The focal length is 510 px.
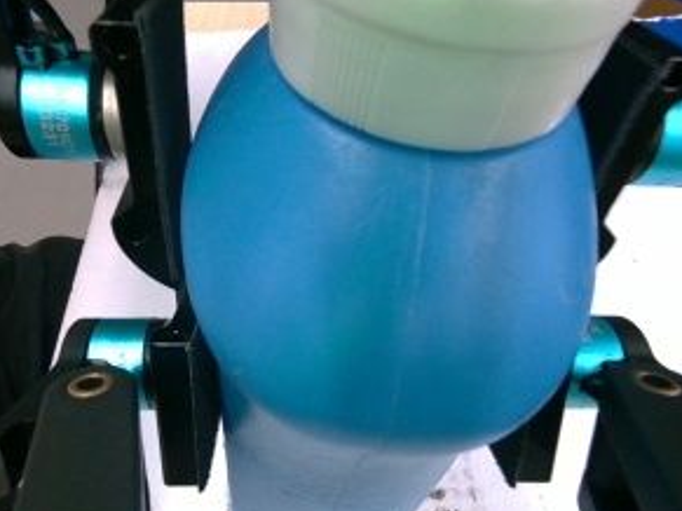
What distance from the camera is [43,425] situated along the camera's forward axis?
57 mm

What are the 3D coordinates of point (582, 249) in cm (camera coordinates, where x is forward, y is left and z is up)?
(5.5, -2.4, 0.1)

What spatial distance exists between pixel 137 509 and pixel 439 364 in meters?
0.03

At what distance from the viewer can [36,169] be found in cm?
123.1

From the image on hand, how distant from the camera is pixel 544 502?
30.1cm

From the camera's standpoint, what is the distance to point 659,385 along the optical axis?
0.07 metres

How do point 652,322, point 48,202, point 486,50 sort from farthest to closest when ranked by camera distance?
point 48,202 > point 652,322 > point 486,50

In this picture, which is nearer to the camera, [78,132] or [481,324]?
[481,324]

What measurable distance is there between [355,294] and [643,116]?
55mm

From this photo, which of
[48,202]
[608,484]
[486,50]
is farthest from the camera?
[48,202]

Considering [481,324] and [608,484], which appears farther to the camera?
[608,484]

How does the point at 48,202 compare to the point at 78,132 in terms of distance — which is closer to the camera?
the point at 78,132

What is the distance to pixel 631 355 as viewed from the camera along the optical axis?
77 mm

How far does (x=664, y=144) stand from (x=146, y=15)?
3.08 inches

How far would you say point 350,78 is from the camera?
0.139 feet

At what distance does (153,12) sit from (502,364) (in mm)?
57

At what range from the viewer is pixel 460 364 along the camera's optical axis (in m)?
0.05

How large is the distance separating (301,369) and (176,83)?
0.05m

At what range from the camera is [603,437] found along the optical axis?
2.91 inches

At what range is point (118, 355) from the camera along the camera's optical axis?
7.5 cm

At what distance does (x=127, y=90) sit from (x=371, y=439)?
5.2 cm

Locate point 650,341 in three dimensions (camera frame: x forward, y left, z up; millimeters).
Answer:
(367, -207, -58)

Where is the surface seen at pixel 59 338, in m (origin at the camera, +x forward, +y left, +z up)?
(0.322, 0.189, -0.056)
